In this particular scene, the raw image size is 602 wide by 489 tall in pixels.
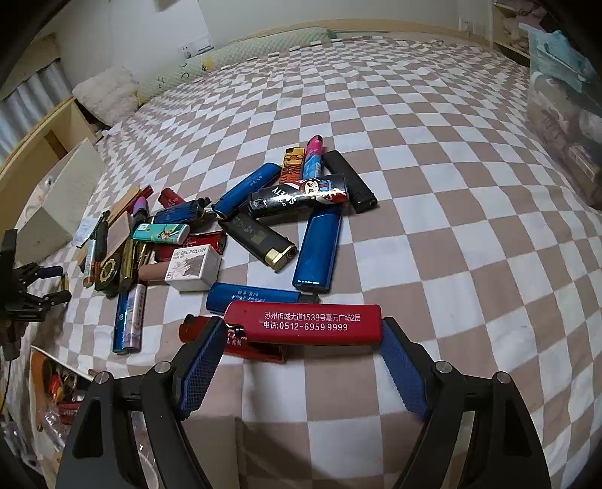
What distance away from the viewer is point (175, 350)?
0.481ft

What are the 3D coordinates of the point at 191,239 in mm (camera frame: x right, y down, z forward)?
(-101, -17, 192)

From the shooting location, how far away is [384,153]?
0.207 meters

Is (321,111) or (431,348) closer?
(431,348)

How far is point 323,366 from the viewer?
0.403ft

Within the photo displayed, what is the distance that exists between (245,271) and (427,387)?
0.143 meters

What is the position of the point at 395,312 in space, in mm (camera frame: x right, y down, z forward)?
(56, 32, 130)

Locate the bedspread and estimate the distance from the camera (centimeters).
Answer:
(452,132), 20.9 centimeters

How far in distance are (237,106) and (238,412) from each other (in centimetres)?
45.8

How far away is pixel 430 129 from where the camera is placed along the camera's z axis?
0.712 feet

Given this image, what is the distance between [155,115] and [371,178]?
763mm

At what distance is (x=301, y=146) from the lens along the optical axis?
24.0cm

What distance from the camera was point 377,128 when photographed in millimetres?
234

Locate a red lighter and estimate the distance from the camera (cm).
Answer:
(305,324), 10.7 cm

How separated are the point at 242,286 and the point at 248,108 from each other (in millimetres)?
334

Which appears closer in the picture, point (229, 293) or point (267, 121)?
point (229, 293)

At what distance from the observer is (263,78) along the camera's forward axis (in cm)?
43.3

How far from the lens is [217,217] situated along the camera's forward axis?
20.8cm

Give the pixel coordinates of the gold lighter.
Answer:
(65, 281)

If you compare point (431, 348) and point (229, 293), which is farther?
point (229, 293)
